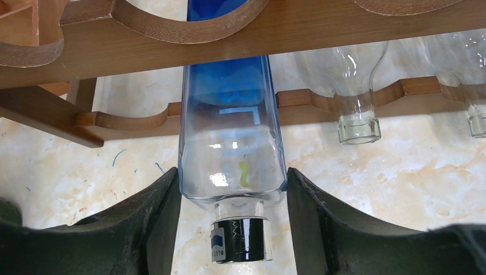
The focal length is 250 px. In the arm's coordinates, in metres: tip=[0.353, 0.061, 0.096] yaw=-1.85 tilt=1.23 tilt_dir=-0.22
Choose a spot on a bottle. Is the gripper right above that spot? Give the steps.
Bottle: pixel (231, 161)
Spot straight below the gripper: (236, 173)
Error right in the image ≈ 0.002 m
Error up in the image ≈ 0.001 m
Image right, in the arm's axes = (cos(yaw), sin(yaw)) = (cos(-1.85), sin(-1.85)) = (-0.276, -0.961)
Image up, in the arm's axes = (-sin(yaw), cos(yaw)) = (0.961, -0.276)
Move = error right × image right + error up × image up = 0.002 × (-0.276, -0.961) + 0.001 × (0.961, -0.276) = (0.000, -0.002) m
Target = tip + move = (0.353, 0.061) + (0.000, -0.002) = (0.353, 0.059) m
Length of the move = √(0.000² + (-0.002)²) = 0.002 m
Lined up (within 0.02 m)? 0.002 < 0.02, so yes
